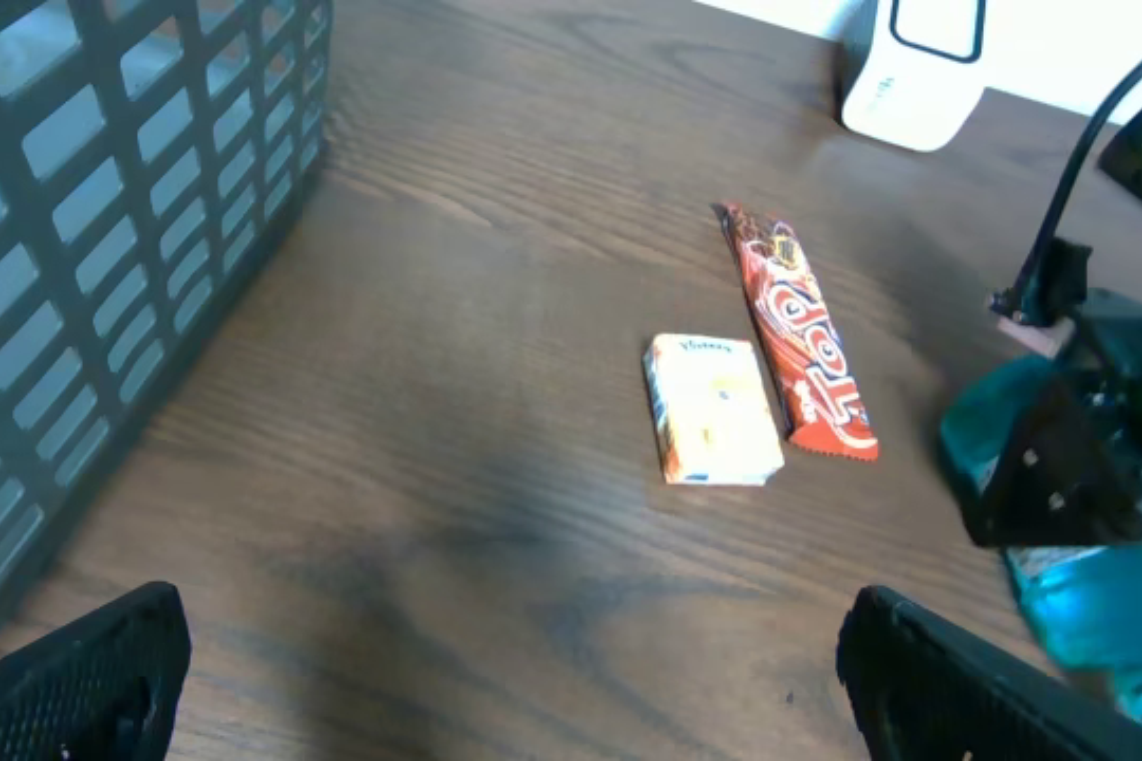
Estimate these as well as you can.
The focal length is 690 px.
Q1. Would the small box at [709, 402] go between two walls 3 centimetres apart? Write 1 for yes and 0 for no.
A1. 0

